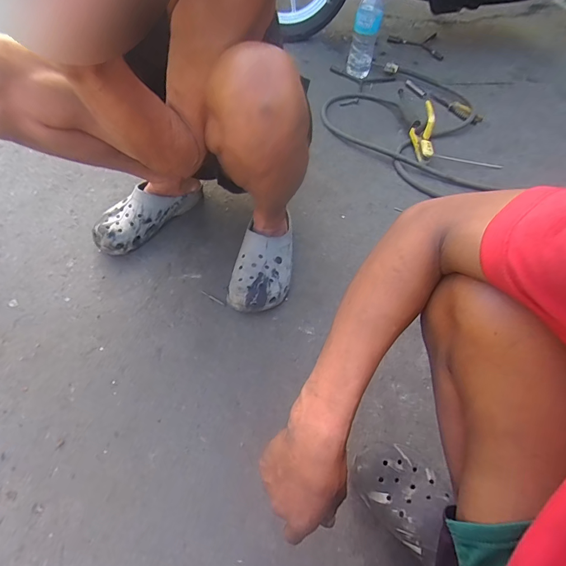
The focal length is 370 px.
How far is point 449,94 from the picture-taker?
1391 mm

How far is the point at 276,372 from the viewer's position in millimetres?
658

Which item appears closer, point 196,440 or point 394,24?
point 196,440

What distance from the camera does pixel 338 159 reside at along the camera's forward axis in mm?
1057

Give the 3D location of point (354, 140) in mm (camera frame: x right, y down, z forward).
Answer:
(214, -426, 1095)

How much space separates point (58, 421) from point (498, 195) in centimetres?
67.6

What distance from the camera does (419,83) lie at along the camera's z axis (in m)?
1.387

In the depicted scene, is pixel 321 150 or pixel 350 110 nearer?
pixel 321 150

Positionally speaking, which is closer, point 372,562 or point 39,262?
point 372,562

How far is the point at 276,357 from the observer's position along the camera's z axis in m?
0.674

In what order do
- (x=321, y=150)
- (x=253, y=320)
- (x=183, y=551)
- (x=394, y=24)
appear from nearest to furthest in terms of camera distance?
(x=183, y=551) < (x=253, y=320) < (x=321, y=150) < (x=394, y=24)

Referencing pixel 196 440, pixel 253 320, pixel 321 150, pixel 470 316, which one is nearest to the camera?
pixel 470 316

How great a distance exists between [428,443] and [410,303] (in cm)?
39.2

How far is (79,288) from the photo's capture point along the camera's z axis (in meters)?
0.739

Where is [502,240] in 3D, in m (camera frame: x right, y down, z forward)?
(0.151, -0.029, 0.253)

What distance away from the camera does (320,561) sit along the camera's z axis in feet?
1.644

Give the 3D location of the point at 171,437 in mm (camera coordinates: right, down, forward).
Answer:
(-176, 246, 584)

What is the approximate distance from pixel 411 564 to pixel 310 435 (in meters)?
0.342

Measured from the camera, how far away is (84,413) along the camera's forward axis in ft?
1.965

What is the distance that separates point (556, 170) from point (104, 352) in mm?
1340

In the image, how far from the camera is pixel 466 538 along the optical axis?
32.4 centimetres

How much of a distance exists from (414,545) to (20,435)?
1.959 feet

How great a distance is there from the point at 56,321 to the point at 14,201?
37.9cm
